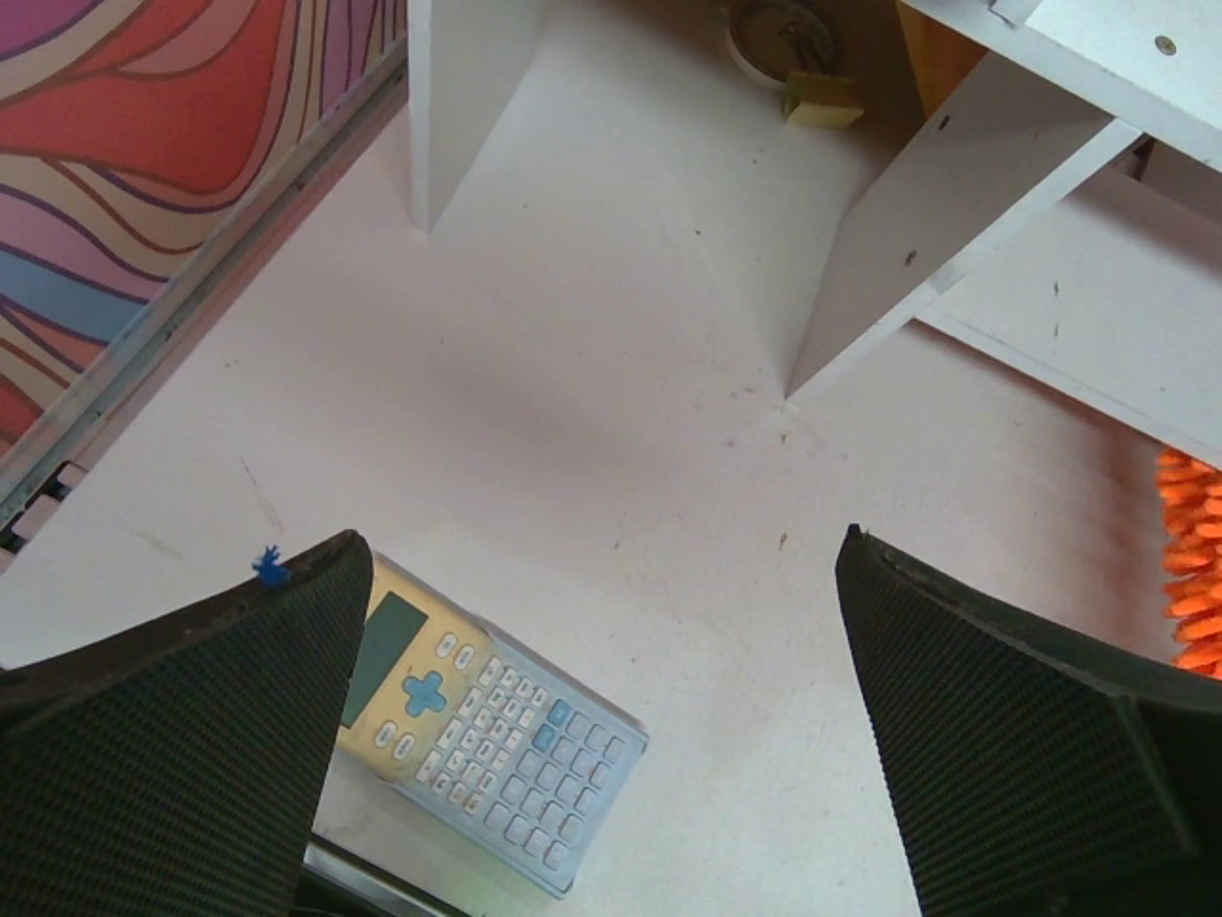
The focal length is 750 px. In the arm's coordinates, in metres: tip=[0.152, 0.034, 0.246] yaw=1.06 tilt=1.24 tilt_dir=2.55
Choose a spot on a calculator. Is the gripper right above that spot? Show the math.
Calculator: pixel (461, 717)
Spot straight below the gripper: (490, 654)
Gap right in the image ~ -0.013 m
Gap up in the image ~ -0.029 m
Image right, in the arm's axes = (cos(yaw), sin(yaw)) = (cos(1.06), sin(1.06)) = (0.489, 0.872)
Image up, in the arm's axes = (-sin(yaw), cos(yaw)) = (-0.872, 0.489)
Move = gap right * image right + gap up * image up = -0.013 * (0.489, 0.872) + (-0.029) * (-0.872, 0.489) = (0.019, -0.026) m
Target = tip + move = (0.152, 0.034) + (0.019, -0.026) = (0.171, 0.008) m
Distance to move = sqrt(0.019**2 + (-0.026)**2) = 0.032 m
Lined up (within 0.02 m)? 0.032 >= 0.02, so no
